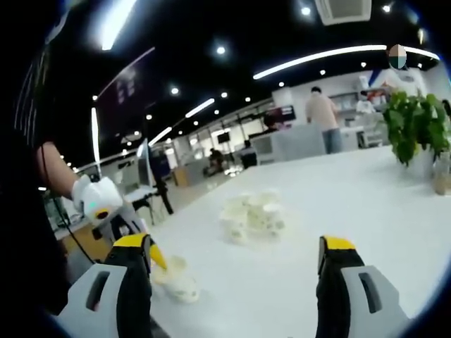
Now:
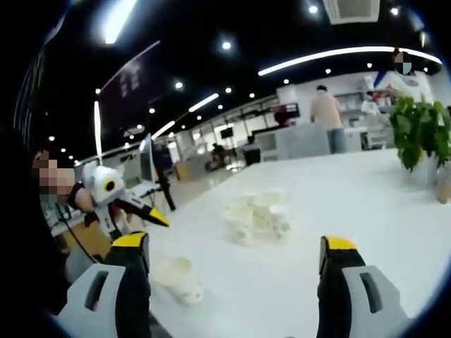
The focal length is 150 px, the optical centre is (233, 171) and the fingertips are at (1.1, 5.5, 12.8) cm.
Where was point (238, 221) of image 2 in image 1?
[232, 220]
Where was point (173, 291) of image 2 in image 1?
[168, 288]
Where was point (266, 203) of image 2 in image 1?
[260, 202]
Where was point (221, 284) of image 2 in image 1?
[217, 283]
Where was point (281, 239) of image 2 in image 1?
[276, 237]
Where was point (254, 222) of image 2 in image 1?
[248, 222]
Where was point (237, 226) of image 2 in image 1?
[232, 226]
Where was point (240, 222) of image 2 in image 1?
[234, 221]
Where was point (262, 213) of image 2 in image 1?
[256, 212]
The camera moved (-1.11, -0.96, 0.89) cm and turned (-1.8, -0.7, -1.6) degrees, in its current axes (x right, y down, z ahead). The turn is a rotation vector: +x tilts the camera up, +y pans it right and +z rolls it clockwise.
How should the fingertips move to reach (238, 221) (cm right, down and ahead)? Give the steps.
Match in image 1: (232, 220)
Lens distortion: small
With the camera's turn undone = (232, 220) rotated by (1.8, 0.7, 1.6) degrees = (233, 215)
Parallax in y = 215 - 221 = -6 px, too small to triangulate
Depth by eye ≈ 32.2 cm
Right of the camera ≈ 1.1 cm
Down from the camera ≈ 11.2 cm
From the fingertips = (right, down, depth) - fingertips = (1.1, 11.2, 32.2) - (1.1, 5.5, 12.8) = (0.0, 5.7, 19.4) cm
If I closed now, would that point be between the fingertips? no
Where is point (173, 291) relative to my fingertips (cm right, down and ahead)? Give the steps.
Match in image 1: (168, 288)
Lens distortion: too large to triangulate
Depth by eye ≈ 17.1 cm
Right of the camera ≈ -9.7 cm
Down from the camera ≈ 19.6 cm
From the fingertips = (right, down, depth) - fingertips = (-9.7, 19.6, 17.1) - (1.1, 5.5, 12.8) = (-10.8, 14.1, 4.3) cm
If I closed now, would that point be between the fingertips? no
